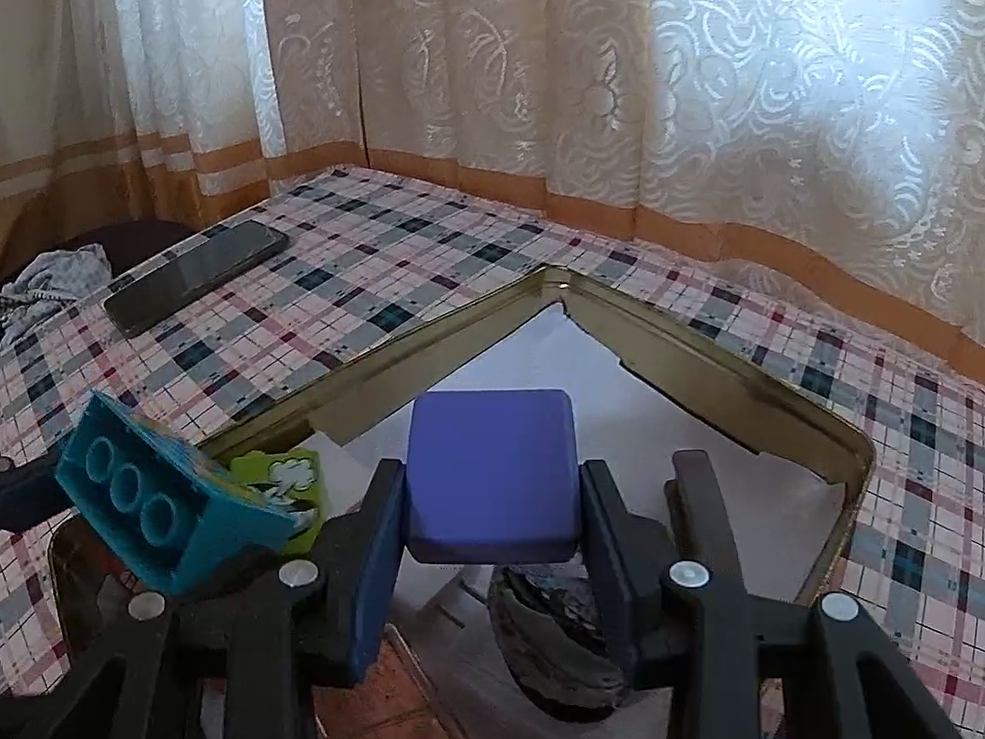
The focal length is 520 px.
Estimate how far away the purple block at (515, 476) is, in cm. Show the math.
True size ~ 3.8 cm
Opposite edges: (406, 478), (578, 476)
Size in pixels = sqrt((578 - 406)**2 + (478 - 476)**2) = 172 px
Distance from the camera = focal length * true size / size in pixels = 520 * 3.8 / 172 = 11.5 cm
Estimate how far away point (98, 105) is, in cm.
81.8
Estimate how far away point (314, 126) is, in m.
0.540
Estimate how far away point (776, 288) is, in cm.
35.8
